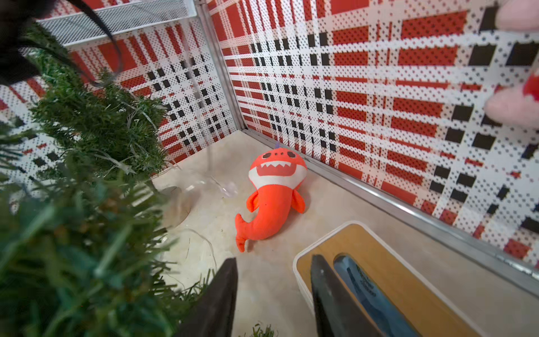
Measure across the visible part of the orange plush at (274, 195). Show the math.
Actual size ~ 18.1 cm
Edge pixels: (262, 239), (288, 150)
Apparent size = sqrt((288 - 262)**2 + (239 - 150)**2) = 93 px
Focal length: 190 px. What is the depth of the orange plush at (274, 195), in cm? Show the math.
Depth = focal length * actual size / apparent size = 190 * 18.1 / 93 = 37.0 cm
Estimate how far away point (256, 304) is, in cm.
29.1
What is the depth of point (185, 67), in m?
0.67
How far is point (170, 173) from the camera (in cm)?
66.5
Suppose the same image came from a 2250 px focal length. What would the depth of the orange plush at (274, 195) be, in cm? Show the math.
Depth = focal length * actual size / apparent size = 2250 * 18.1 / 93 = 437.9 cm
